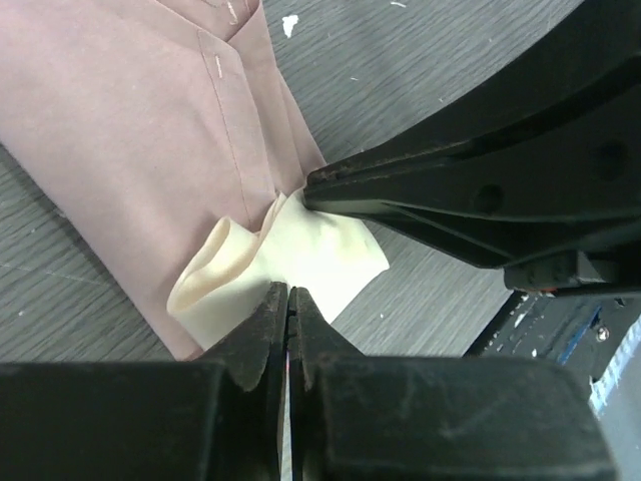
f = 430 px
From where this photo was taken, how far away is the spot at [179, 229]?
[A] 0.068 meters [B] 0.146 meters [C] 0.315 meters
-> B
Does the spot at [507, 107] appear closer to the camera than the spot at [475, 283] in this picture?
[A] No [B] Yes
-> B
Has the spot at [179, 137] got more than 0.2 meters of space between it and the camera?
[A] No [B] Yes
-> A
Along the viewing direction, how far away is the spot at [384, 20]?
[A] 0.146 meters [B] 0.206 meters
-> B
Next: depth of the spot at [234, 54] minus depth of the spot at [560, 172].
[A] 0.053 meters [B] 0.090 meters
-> A
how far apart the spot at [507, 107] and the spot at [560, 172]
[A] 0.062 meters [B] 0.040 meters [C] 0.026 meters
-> C
